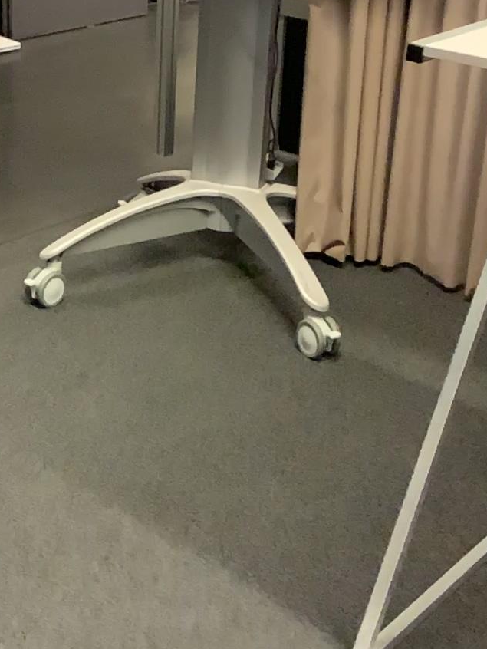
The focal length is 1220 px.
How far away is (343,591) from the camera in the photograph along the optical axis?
238cm

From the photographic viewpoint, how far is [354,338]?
3349mm

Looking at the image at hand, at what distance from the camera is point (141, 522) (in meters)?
2.52

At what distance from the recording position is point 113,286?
350 centimetres

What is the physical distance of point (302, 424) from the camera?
2921 mm

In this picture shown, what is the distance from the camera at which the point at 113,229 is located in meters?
3.51

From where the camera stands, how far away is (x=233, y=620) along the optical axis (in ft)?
7.49

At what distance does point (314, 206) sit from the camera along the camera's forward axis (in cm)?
373

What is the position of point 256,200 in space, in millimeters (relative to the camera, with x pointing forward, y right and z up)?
(3484, 39, 351)

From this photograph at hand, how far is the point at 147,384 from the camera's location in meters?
3.03
